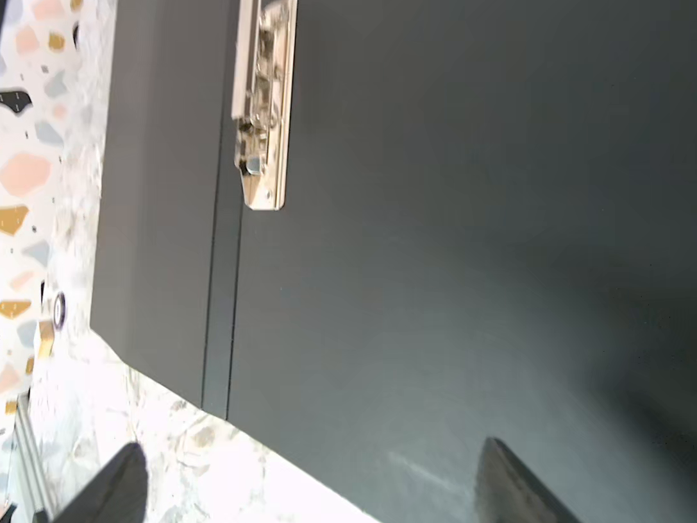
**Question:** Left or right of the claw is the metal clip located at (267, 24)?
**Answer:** Left

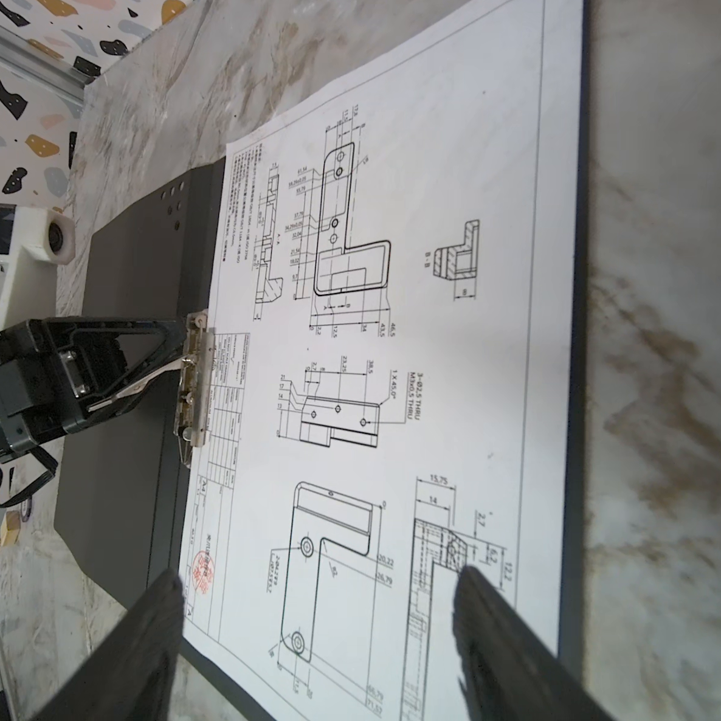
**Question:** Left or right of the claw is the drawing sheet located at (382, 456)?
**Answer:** Right

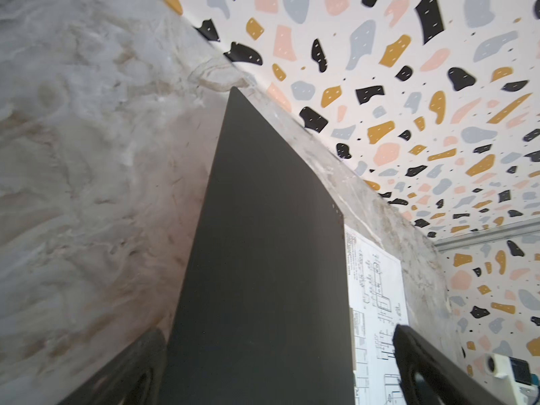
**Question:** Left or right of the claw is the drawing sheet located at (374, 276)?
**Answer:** Right

